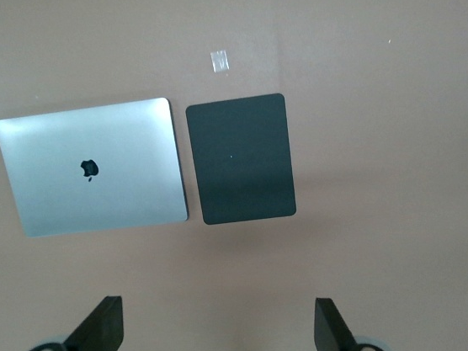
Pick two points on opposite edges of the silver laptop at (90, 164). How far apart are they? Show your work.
Real size: about 21.0 cm
Edges: (83, 109), (99, 229)
Apparent size = sqrt((99 - 83)^2 + (229 - 109)^2) = 121 px
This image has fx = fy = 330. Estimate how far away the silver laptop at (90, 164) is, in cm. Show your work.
Distance from the camera = focal length * real size / apparent size = 330 * 21.0 / 121 = 57.3 cm
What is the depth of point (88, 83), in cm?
53.4
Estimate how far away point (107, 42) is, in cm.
51.9
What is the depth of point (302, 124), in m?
0.531
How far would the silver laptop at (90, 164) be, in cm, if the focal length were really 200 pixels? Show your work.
Distance from the camera = focal length * real size / apparent size = 200 * 21.0 / 121 = 34.7 cm
